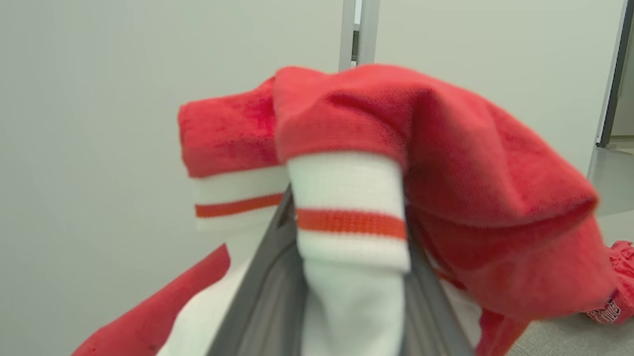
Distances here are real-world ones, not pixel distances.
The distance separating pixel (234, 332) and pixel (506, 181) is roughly 2 inches.
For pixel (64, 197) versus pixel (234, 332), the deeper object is pixel (64, 197).
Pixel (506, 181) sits 3 inches from the camera.
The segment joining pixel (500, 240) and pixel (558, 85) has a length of 51 inches.
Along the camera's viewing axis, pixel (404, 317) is 3 inches out.
